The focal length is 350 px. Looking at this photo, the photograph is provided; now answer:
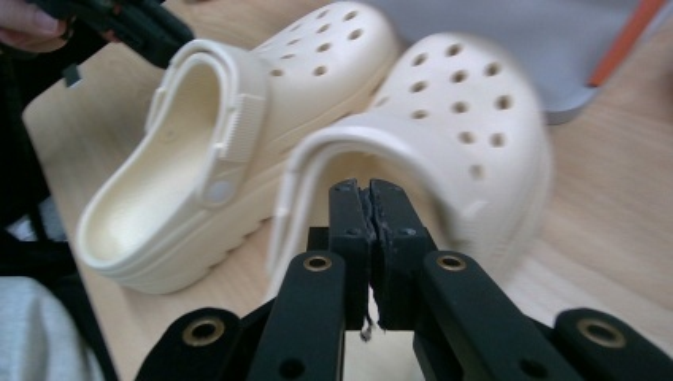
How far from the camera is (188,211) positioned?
0.200m

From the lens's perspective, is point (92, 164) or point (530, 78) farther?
point (92, 164)

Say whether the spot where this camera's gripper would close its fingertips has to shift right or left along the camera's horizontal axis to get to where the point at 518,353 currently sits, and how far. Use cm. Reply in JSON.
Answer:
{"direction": "right", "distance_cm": 1.8}

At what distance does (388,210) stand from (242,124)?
11.8 cm

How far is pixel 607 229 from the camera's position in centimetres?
18.4

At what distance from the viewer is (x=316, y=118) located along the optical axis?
21.7 centimetres

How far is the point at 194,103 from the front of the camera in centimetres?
23.4

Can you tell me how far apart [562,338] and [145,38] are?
27.2 cm

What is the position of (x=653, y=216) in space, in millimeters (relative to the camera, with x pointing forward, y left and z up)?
(180, -167, -14)

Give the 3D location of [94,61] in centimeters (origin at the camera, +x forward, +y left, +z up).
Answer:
(44.2, 31.2, 16.7)

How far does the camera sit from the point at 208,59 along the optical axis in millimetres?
188

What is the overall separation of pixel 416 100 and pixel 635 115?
0.145 m

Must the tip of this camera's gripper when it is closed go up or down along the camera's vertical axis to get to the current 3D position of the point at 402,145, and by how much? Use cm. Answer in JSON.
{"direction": "up", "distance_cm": 2.1}

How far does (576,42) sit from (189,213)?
0.918 feet

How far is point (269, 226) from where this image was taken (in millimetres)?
245

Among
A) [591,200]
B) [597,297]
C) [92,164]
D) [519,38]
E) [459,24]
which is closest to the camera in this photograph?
[597,297]

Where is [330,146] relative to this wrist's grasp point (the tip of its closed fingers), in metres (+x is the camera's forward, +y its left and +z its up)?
(0.030, 0.011, 0.024)

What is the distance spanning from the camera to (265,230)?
243mm

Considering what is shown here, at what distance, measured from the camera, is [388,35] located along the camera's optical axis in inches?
8.96

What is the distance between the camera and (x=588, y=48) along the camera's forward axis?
23.2 cm

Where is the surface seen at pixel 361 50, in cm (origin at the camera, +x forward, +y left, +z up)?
(21.8, -1.6, 8.9)

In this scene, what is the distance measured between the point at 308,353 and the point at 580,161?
0.220 meters

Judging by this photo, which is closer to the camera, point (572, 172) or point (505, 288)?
point (505, 288)

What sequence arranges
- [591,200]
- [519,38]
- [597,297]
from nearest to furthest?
[597,297] → [591,200] → [519,38]

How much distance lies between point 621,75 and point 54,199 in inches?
18.77

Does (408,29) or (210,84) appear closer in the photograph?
(210,84)

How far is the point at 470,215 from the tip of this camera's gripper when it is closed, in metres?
0.039
